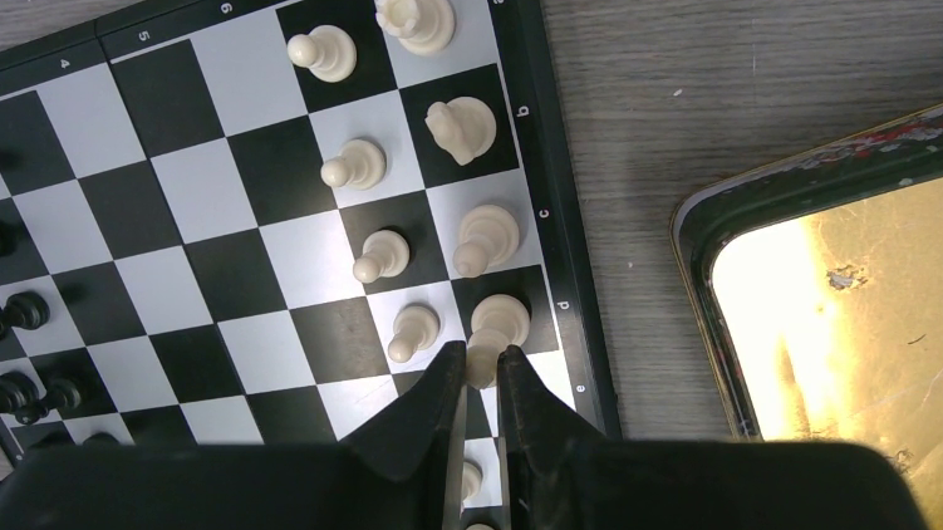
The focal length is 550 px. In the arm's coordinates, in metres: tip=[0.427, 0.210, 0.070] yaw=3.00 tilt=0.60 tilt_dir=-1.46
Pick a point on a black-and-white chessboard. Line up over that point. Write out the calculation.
Black-and-white chessboard: at (151, 126)
Spot straight below the gripper: (498, 316)
Offset right in the picture ~ -0.121 m
Offset up in the picture ~ 0.061 m
Picture right, in the arm's axes = (cos(yaw), sin(yaw)) = (cos(3.00), sin(3.00)) = (-0.990, 0.141)
Picture up, in the arm's axes = (-sin(yaw), cos(yaw)) = (-0.141, -0.990)
Move = offset right * picture right + offset up * picture up = -0.121 * (-0.990, 0.141) + 0.061 * (-0.141, -0.990) = (0.111, -0.077) m
New position = tip + move = (0.427, 0.210) + (0.111, -0.077) = (0.538, 0.133) m
Length of the move = sqrt(0.111**2 + (-0.077)**2) = 0.135 m
Lined up to begin with (within 0.02 m)? 0.135 >= 0.02, so no
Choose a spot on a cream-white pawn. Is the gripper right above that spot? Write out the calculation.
Cream-white pawn: at (322, 50)
Spot straight below the gripper: (498, 316)
Offset right in the picture ~ -0.048 m
Offset up in the picture ~ 0.081 m
Picture right, in the arm's axes = (cos(yaw), sin(yaw)) = (cos(3.00), sin(3.00)) = (-0.990, 0.141)
Picture up, in the arm's axes = (-sin(yaw), cos(yaw)) = (-0.141, -0.990)
Move = offset right * picture right + offset up * picture up = -0.048 * (-0.990, 0.141) + 0.081 * (-0.141, -0.990) = (0.036, -0.087) m
New position = tip + move = (0.427, 0.210) + (0.036, -0.087) = (0.463, 0.123) m
Length of the move = sqrt(0.036**2 + (-0.087)**2) = 0.094 m
Lined up (within 0.02 m)? 0.094 >= 0.02, so no
